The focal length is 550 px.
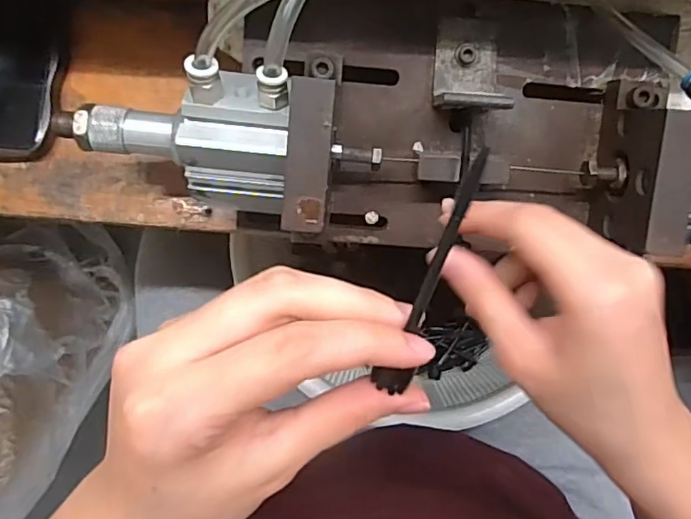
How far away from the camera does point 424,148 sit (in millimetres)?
316

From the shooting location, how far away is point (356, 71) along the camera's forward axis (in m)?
0.308

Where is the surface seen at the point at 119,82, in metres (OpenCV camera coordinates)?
(-0.141, -0.113, 0.356)

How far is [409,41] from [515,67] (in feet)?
0.209

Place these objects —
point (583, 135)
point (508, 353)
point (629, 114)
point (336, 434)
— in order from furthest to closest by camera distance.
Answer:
point (583, 135) → point (629, 114) → point (508, 353) → point (336, 434)

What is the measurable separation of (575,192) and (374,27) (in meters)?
0.154

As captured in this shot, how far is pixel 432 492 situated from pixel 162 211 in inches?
9.69

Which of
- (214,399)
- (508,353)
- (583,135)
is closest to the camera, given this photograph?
(214,399)

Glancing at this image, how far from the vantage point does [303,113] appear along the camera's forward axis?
24.7cm

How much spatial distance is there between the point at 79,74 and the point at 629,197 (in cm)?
33.4

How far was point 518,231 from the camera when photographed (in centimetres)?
21.5

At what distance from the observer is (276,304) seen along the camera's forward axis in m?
0.172

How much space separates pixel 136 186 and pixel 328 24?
0.154 m

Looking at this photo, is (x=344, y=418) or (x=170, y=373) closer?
(x=170, y=373)

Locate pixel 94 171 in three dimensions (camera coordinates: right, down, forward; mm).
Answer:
(-153, -55, 353)

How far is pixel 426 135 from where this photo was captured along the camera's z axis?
315 mm

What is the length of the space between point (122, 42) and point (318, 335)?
0.283 meters

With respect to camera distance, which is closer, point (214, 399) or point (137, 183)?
point (214, 399)

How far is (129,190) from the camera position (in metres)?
0.353

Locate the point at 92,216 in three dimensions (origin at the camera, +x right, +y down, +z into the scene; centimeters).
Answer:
(-15.3, -2.8, 35.2)

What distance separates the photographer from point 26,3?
1.136 feet

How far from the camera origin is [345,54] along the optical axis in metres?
0.306

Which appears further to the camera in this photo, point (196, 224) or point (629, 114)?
point (196, 224)
